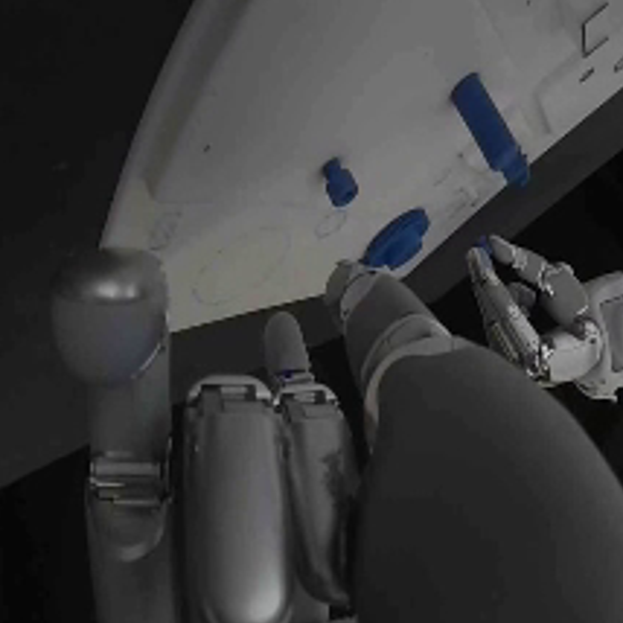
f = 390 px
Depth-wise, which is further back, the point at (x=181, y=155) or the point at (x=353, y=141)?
The point at (x=353, y=141)
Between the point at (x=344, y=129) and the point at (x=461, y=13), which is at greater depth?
The point at (x=344, y=129)
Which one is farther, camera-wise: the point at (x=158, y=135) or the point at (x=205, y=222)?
The point at (x=205, y=222)
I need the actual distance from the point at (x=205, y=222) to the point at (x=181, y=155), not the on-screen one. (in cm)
6.1 centimeters
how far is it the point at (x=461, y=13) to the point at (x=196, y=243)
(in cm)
14.1 centimeters
